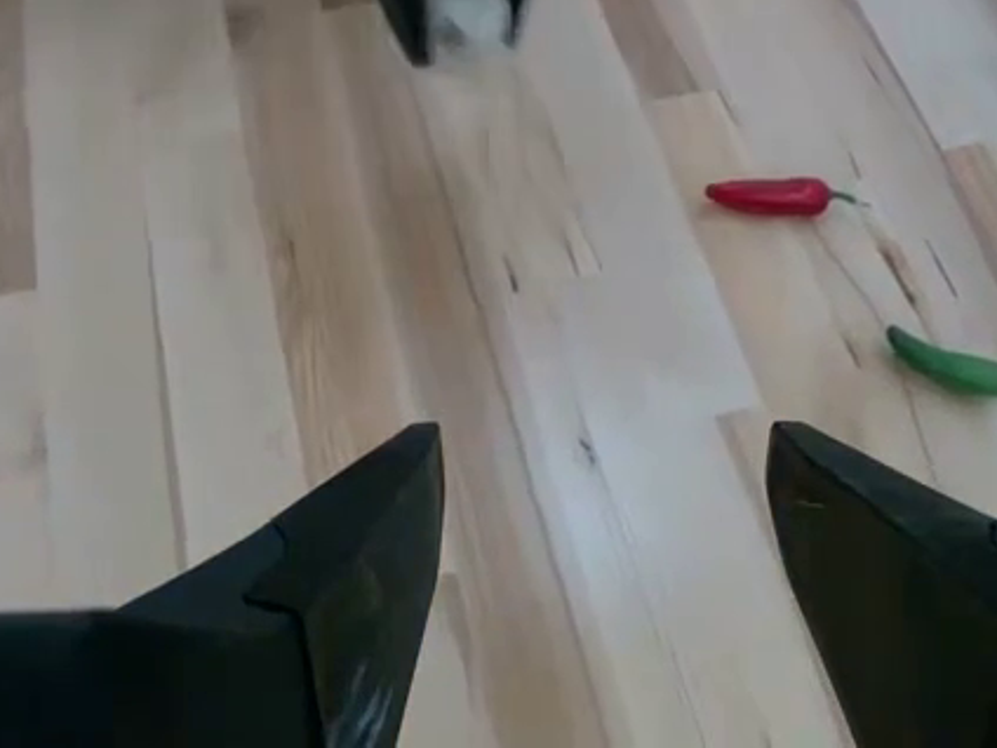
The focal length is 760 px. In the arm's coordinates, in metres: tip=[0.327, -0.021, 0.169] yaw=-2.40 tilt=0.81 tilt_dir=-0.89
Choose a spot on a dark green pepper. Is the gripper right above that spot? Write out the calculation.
Dark green pepper: at (974, 375)
Going straight down, the gripper lands at: (539, 598)
Gap right in the picture: about 0.171 m
Gap up in the picture: about 0.082 m
Picture right, in the arm's axes = (cos(yaw), sin(yaw)) = (cos(-2.40), sin(-2.40)) = (-0.737, -0.675)
Picture up, in the arm's axes = (-sin(yaw), cos(yaw)) = (0.675, -0.737)
Move = gap right * picture right + gap up * picture up = 0.171 * (-0.737, -0.675) + 0.082 * (0.675, -0.737) = (-0.071, -0.176) m
Goal = tip + move = (0.327, -0.021) + (-0.071, -0.176) = (0.256, -0.197) m
Distance to move = sqrt((-0.071)^2 + (-0.176)^2) = 0.190 m
Lined up (within 0.02 m)? 0.190 >= 0.02, so no
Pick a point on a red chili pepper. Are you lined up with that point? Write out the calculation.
Red chili pepper: at (765, 196)
Going straight down, the gripper lands at: (539, 598)
Gap right in the picture: about 0.096 m
Gap up in the picture: about 0.161 m
Picture right, in the arm's axes = (cos(yaw), sin(yaw)) = (cos(-2.40), sin(-2.40)) = (-0.737, -0.675)
Picture up, in the arm's axes = (-sin(yaw), cos(yaw)) = (0.675, -0.737)
Move = gap right * picture right + gap up * picture up = 0.096 * (-0.737, -0.675) + 0.161 * (0.675, -0.737) = (0.038, -0.183) m
Goal = tip + move = (0.327, -0.021) + (0.038, -0.183) = (0.365, -0.204) m
Distance to move = sqrt(0.038^2 + (-0.183)^2) = 0.187 m
Lined up (within 0.02 m)? 0.187 >= 0.02, so no
